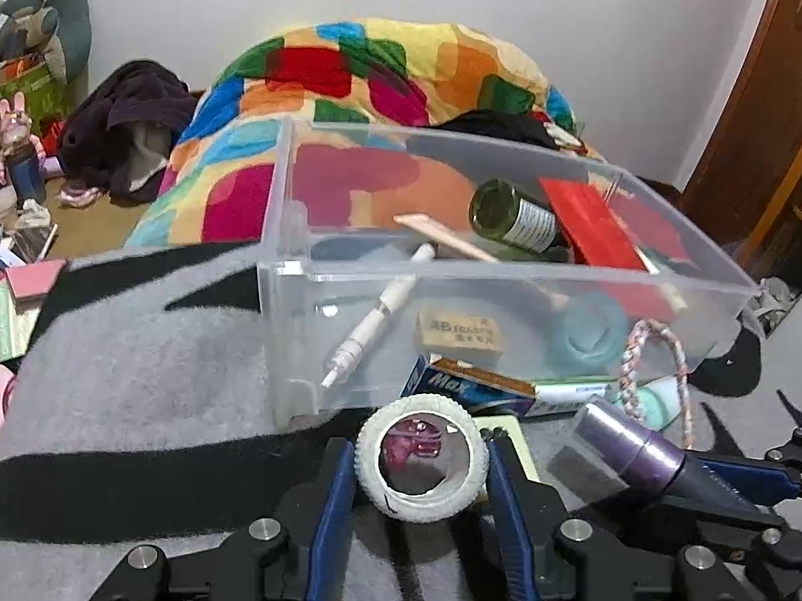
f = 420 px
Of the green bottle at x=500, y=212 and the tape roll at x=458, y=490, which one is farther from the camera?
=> The green bottle, it's more distant.
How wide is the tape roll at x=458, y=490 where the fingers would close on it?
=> Close to 3.7 cm.
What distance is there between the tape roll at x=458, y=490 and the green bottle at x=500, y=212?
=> 18.9 cm
